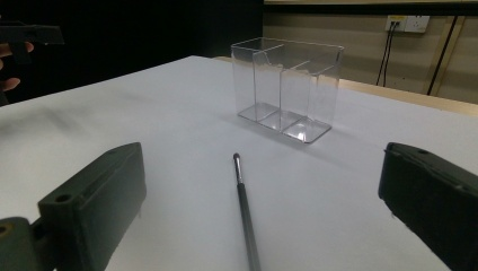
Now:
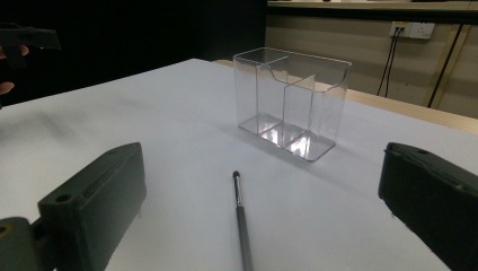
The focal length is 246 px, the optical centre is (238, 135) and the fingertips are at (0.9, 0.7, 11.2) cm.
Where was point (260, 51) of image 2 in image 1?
[257, 41]
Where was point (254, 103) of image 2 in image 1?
[252, 92]
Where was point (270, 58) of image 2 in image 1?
[266, 46]
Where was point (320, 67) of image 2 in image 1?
[315, 53]
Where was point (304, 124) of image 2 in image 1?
[301, 110]
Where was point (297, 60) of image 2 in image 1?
[292, 49]
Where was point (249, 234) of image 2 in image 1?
[251, 209]
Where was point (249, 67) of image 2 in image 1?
[246, 55]
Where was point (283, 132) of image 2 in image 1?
[281, 118]
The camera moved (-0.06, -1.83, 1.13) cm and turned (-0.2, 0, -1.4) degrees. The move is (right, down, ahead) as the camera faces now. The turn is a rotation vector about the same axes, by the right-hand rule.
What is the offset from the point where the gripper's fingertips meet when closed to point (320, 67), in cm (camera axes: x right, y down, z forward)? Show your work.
In image 1: (315, 53)
Lens distortion: small
Corrected for the turn = (315, 53) rotated by (0.2, 0, 1.4) degrees = (317, 54)
Parallax in y = 54 − 67 = -13 px
Pixels from centre = 54 − 135 = -81 px
Depth = (focal length × move down − pixels from centre × move ahead) ÷ parallax = (246 × (-1.83) − (-81) × 1.13) ÷ (-13) = (-450.18 − (-91.53)) ÷ (-13) = -358.65 ÷ (-13) = 27.6 cm
Right of the camera = (x − centre x) × depth ÷ focal length = (320 − 238) × 27.6 ÷ 246 = 9.2 cm
Down from the camera = (y − centre y) × depth ÷ focal length = (67 − 135) × 27.6 ÷ 246 = -7.6 cm
From the fingertips = (right, down, depth) − fingertips = (9.2, -7.6, 27.6) − (0.9, 0.7, 11.2) = (8.3, -8.3, 16.4) cm
Would the fingertips close on that exact spot? no
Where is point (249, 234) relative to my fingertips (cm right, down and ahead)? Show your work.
In image 1: (251, 209)
Lens distortion: small
Corrected for the turn = (251, 209) rotated by (0.2, 0, 1.4) degrees = (249, 208)
Parallax in y = 208 − 234 = -26 px
Pixels from centre = 208 − 135 = 73 px
Depth = (focal length × move down − pixels from centre × move ahead) ÷ parallax = (246 × (-1.83) − 73 × 1.13) ÷ (-26) = (-450.18 − 82.49) ÷ (-26) = -532.67 ÷ (-26) = 20.5 cm
Right of the camera = (x − centre x) × depth ÷ focal length = (249 − 238) × 20.5 ÷ 246 = 0.9 cm
Down from the camera = (y − centre y) × depth ÷ focal length = (234 − 135) × 20.5 ÷ 246 = 8.2 cm
From the fingertips = (right, down, depth) − fingertips = (0.9, 8.2, 20.5) − (0.9, 0.7, 11.2) = (0.0, 7.5, 9.3) cm
Would the fingertips close on that exact spot? no
